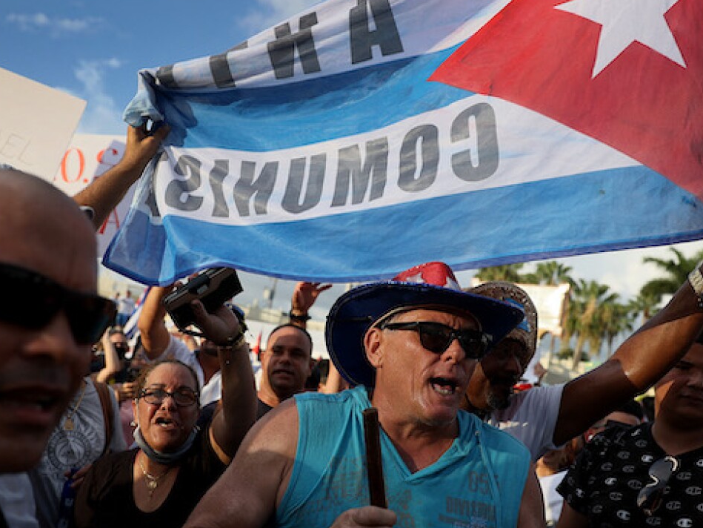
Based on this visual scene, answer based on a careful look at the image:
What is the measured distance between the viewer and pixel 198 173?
394 centimetres

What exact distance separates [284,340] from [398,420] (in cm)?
238

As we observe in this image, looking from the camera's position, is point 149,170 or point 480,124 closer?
point 480,124

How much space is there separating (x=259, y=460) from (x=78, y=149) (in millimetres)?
4535

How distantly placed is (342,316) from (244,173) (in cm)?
141

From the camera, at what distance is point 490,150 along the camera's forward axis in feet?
10.6

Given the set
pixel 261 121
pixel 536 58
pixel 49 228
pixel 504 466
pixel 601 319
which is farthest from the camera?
pixel 601 319

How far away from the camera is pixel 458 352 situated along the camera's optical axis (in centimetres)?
237

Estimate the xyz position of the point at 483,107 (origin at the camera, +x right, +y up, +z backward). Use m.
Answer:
(0.62, 0.72, -3.31)

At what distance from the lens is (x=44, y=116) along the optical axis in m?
4.59

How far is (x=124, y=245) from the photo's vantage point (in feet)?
12.6

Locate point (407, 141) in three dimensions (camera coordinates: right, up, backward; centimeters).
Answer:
(28, 60, -347)

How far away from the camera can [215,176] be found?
3915mm

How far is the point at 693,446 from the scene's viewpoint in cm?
304

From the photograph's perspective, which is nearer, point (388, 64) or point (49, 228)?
point (49, 228)

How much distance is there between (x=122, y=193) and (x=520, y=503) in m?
2.22

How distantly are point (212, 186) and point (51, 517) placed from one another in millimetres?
1889

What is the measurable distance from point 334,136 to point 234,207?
66cm

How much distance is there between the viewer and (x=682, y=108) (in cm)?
298

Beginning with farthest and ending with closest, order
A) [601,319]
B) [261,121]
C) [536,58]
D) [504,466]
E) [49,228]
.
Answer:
[601,319]
[261,121]
[536,58]
[504,466]
[49,228]

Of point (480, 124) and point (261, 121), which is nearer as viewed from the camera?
point (480, 124)

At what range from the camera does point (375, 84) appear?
367 centimetres

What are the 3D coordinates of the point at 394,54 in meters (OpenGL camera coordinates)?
(0.22, 1.06, -3.64)
